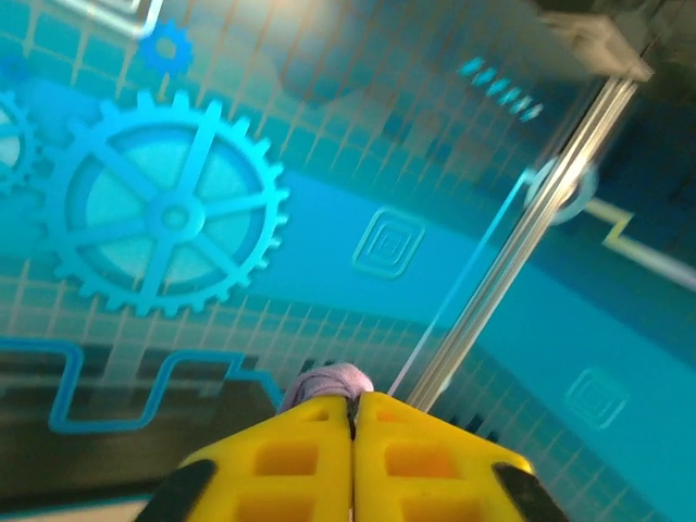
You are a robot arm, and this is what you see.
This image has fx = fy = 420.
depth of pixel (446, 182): 67.9cm
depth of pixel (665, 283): 62.2cm
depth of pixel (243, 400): 71.1cm
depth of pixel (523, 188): 76.8cm
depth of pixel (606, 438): 65.0cm
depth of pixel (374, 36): 50.9cm
